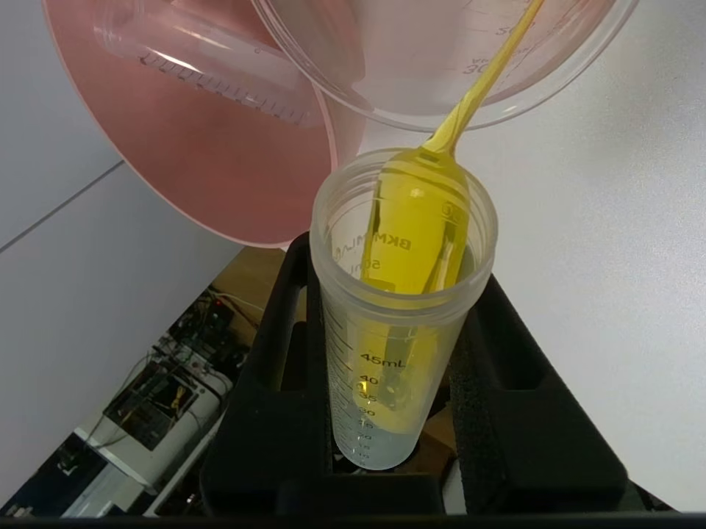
Where along the depth axis is the pink bowl at 199,154, counting from the camera in mm?
Answer: 262mm.
Is pixel 269,203 more than 600mm from where the picture was taken? Yes or no?
Answer: No.
Measure the pink bowl at 199,154 to pixel 252,156, straight line. Report lengths in mm.
Answer: 29mm.
Which is the closer of the two, the empty tube at 207,62 or pixel 232,343?
Answer: The empty tube at 207,62.
